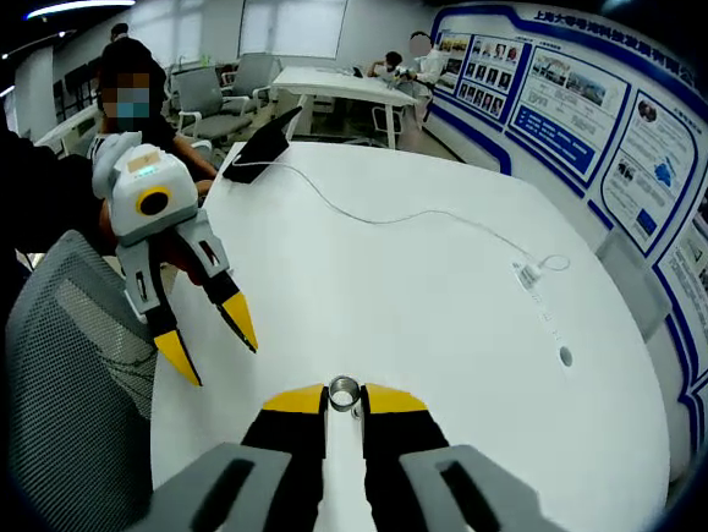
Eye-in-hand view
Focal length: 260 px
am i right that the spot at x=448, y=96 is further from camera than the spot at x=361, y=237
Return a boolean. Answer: True
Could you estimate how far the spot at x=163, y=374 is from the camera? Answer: 204 mm
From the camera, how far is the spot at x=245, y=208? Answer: 415 mm
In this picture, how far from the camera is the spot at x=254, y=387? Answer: 227 mm
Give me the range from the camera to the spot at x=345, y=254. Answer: 380 mm
